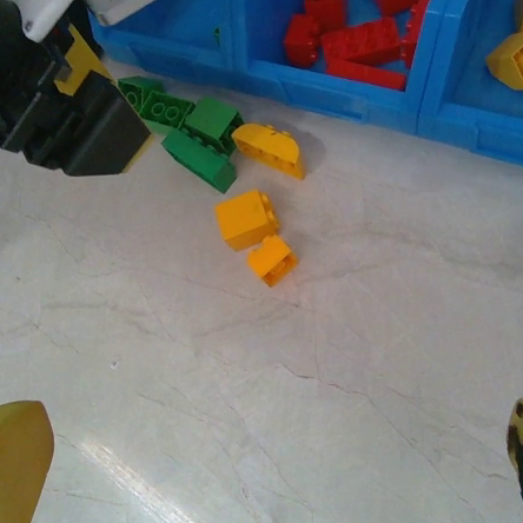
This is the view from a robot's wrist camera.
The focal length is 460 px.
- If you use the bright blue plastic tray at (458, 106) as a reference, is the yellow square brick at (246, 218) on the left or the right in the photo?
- Left
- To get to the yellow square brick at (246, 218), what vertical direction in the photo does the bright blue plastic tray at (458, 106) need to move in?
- Down
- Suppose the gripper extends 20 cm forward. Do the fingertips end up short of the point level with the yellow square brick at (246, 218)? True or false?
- True
